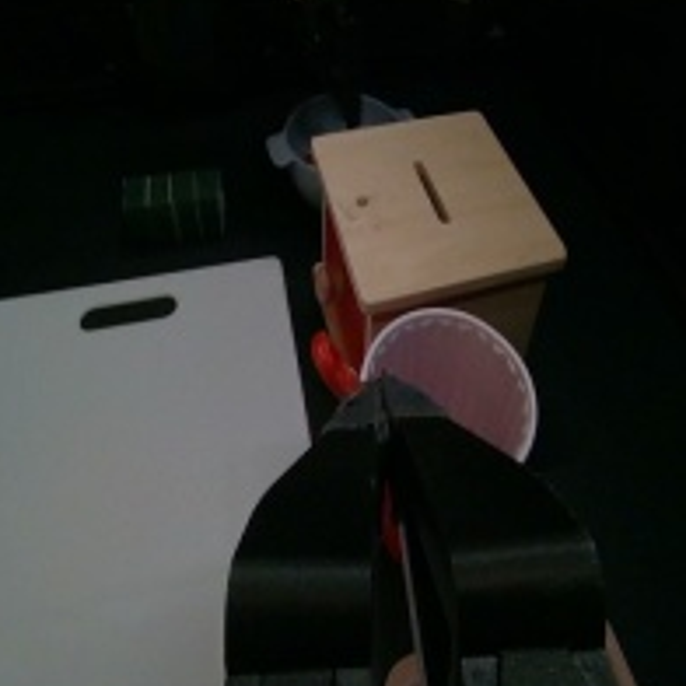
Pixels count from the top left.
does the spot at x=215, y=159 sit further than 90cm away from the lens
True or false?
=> false
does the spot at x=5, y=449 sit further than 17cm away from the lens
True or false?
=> true
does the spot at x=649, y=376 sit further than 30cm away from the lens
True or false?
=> true
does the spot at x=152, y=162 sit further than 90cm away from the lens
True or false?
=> false
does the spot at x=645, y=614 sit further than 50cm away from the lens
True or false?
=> false
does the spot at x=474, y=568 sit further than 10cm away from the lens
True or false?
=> false
